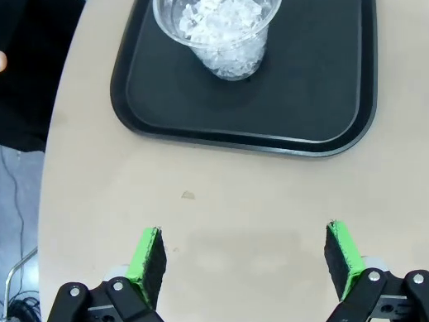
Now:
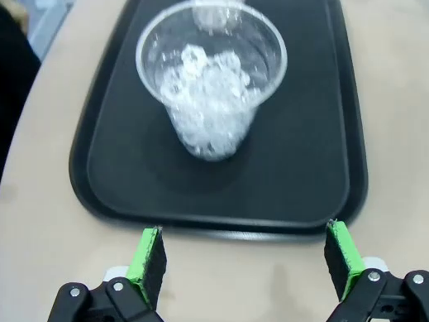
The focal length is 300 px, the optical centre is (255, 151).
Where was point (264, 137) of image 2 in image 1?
[282, 61]
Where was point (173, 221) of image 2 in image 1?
[198, 133]
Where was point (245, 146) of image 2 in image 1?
[263, 65]
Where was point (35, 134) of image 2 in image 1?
[82, 65]
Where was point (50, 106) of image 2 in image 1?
[93, 40]
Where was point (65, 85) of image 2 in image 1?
[106, 21]
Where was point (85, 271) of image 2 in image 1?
[124, 178]
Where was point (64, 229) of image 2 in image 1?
[107, 143]
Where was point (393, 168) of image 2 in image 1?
[408, 97]
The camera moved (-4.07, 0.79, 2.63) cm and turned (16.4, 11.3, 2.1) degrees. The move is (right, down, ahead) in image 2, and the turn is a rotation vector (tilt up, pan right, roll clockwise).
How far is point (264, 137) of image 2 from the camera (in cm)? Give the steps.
Same point in image 1: (282, 61)
Lens distortion: small
Corrected for the turn = (282, 61) rotated by (-16.4, -11.3, -2.1) degrees = (221, 150)
Disparity in x = 221 - 264 = -43 px
Pixels from centre = 221 - 255 = -34 px
Depth = (focal length × move right - pixels from centre × move ahead) / disparity = (300 × (-4.07) - (-34) × 2.63) / (-43) = (-1221 - (-89.42)) / (-43) = -1131.58 / (-43) = 26.3 cm
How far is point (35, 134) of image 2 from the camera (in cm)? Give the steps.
Same point in image 1: (82, 65)
Lens distortion: too large to triangulate
Depth ≈ 24.2 cm
